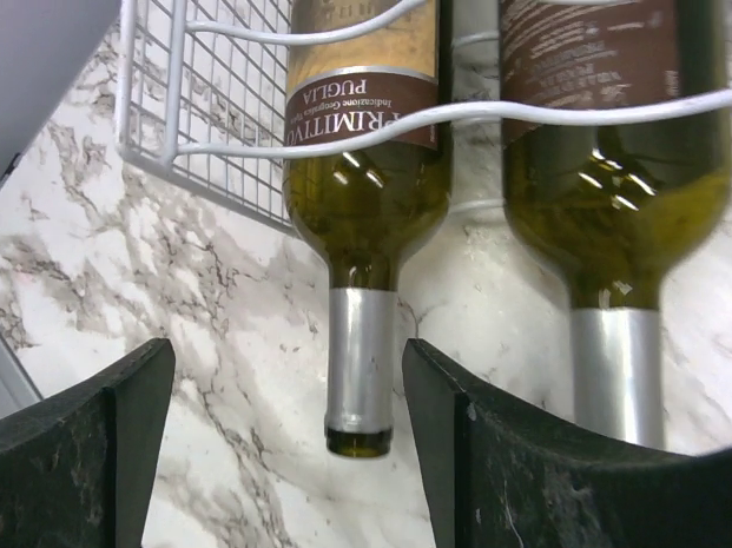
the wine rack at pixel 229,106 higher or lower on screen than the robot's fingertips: Higher.
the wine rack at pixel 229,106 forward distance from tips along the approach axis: 18 cm.
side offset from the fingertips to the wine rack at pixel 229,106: 4 cm to the left.
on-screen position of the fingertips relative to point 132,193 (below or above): Below.
